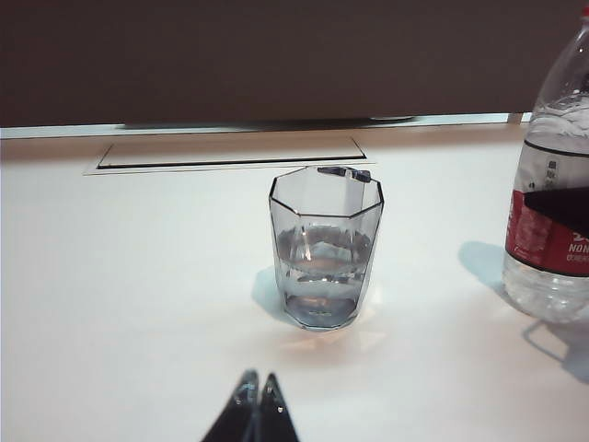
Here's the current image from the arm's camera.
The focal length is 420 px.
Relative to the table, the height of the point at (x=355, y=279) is 4.7 centimetres.
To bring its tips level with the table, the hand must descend 15.3 centimetres.
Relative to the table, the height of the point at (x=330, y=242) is 8.1 centimetres.
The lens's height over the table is 23.4 centimetres.
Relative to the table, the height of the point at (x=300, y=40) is 14.6 centimetres.
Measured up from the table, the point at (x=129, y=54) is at 12.9 centimetres.
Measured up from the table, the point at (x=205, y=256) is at 0.0 centimetres.
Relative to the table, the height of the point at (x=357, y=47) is 13.6 centimetres.
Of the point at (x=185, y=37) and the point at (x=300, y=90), the point at (x=185, y=37) is higher.
